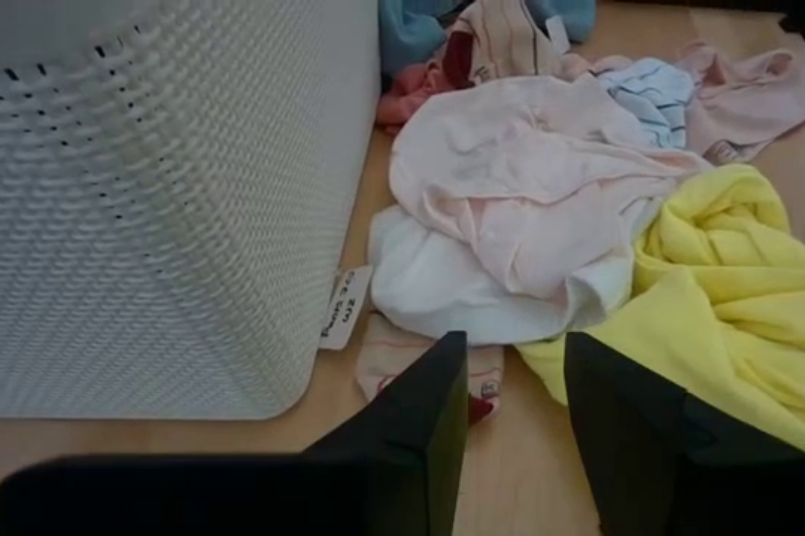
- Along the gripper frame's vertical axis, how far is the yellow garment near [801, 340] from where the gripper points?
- 0.031m down
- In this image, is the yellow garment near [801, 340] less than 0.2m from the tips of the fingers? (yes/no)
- Yes
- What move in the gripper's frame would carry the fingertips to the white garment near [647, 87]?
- 0.136m right / 0.065m up / 0.345m forward
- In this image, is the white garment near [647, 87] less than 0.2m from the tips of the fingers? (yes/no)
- No
